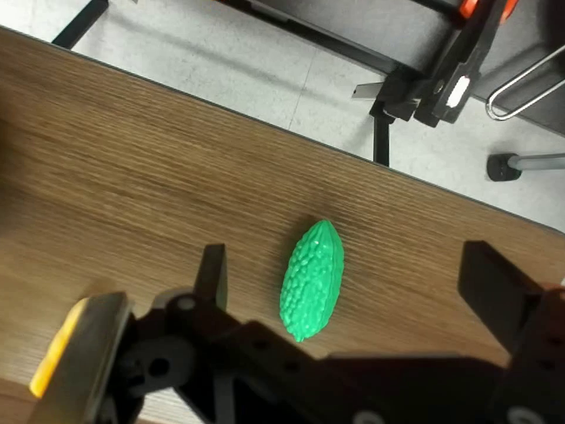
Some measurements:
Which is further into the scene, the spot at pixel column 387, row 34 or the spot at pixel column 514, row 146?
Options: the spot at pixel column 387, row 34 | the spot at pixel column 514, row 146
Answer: the spot at pixel column 514, row 146
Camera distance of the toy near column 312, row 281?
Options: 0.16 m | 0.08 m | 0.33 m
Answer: 0.33 m
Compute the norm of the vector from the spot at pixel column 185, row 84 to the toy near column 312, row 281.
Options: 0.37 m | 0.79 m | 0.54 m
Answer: 0.79 m
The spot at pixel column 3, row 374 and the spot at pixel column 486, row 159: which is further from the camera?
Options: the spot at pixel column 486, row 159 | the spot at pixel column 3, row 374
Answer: the spot at pixel column 486, row 159
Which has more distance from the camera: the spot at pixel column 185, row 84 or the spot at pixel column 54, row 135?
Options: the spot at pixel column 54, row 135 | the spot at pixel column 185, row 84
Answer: the spot at pixel column 185, row 84
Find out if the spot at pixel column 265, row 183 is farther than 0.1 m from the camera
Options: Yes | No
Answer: Yes
